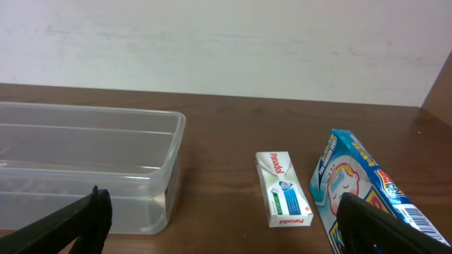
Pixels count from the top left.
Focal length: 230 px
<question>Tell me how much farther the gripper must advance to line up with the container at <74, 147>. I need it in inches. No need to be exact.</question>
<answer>Around 9 inches forward.</answer>
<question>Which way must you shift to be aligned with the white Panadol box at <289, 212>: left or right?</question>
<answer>Right for the white Panadol box at <289, 212>.</answer>
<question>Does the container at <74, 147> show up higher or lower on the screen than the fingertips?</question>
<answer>In the photo, the container at <74, 147> appears higher than the fingertips.</answer>
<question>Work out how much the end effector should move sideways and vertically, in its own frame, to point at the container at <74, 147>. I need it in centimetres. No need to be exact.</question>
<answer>Move the gripper 22 centimetres to the left and 10 centimetres down.</answer>
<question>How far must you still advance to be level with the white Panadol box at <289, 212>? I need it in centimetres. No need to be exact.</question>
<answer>13 centimetres more.</answer>
